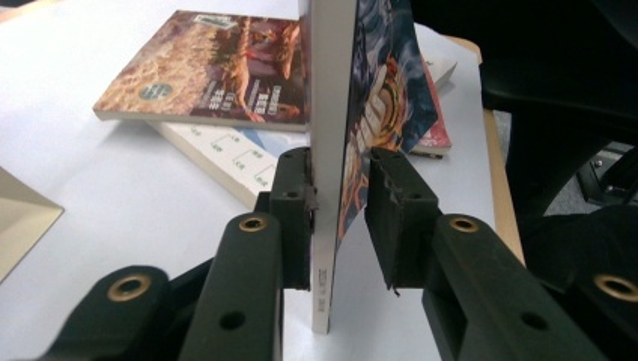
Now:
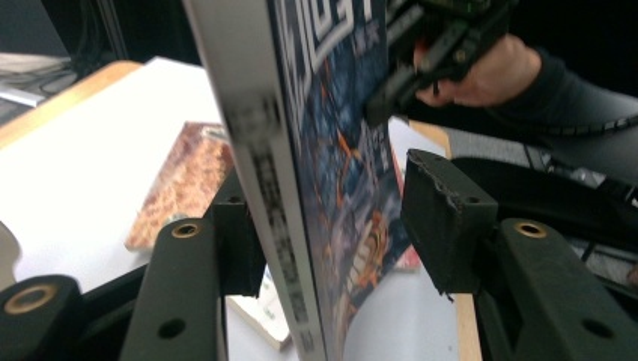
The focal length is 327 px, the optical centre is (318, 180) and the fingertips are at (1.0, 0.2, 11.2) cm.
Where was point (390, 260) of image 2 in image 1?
[412, 135]
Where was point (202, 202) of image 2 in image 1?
[188, 75]
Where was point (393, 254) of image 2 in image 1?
[415, 128]
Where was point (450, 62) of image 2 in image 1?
out of view
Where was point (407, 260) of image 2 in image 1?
[433, 139]
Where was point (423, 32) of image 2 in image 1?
out of view
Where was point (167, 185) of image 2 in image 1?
[150, 59]
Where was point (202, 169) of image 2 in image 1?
[191, 47]
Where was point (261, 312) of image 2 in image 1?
[230, 165]
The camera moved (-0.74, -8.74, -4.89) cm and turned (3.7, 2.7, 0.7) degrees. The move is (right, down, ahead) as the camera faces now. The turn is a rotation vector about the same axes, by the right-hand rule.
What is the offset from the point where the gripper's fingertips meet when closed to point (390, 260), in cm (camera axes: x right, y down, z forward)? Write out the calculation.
Same point in image 1: (412, 135)
Lens distortion: small
Without the rotation = (412, 135) rotated by (-3.7, -2.7, -0.7) degrees = (395, 156)
Shift in y = 156 - 260 = -104 px
Pixels from centre = 156 - 180 = -24 px
Depth = (focal length · move down - pixels from centre · move ahead) / shift = (327 · (-8.74) - (-24) · (-4.89)) / (-104) = (-2857.98 - 117.36) / (-104) = -2975.34 / (-104) = 28.6 cm
Right of the camera = (x - centre x) · depth / focal length = (390 - 318) · 28.6 / 327 = 6.3 cm
Down from the camera = (y - centre y) · depth / focal length = (260 - 180) · 28.6 / 327 = 7.0 cm
Offset = (right, down, depth) - fingertips = (6.3, 7.0, 28.6) - (1.0, 0.2, 11.2) = (5.3, 6.8, 17.4) cm
Between the fingers? no
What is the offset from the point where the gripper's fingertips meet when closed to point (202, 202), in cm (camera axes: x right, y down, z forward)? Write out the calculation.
Same point in image 1: (188, 75)
Lens distortion: small
Without the rotation = (188, 75) rotated by (-3.7, -2.7, -0.7) degrees = (171, 98)
Shift in y = 98 - 202 = -104 px
Pixels from centre = 98 - 180 = -82 px
Depth = (focal length · move down - pixels from centre · move ahead) / shift = (327 · (-8.74) - (-82) · (-4.89)) / (-104) = (-2857.98 - 400.98) / (-104) = -3258.96 / (-104) = 31.3 cm
Right of the camera = (x - centre x) · depth / focal length = (202 - 318) · 31.3 / 327 = -11.1 cm
Down from the camera = (y - centre y) · depth / focal length = (202 - 180) · 31.3 / 327 = 2.1 cm
Offset = (right, down, depth) - fingertips = (-11.1, 2.1, 31.3) - (1.0, 0.2, 11.2) = (-12.1, 1.9, 20.1) cm
Between the fingers? no
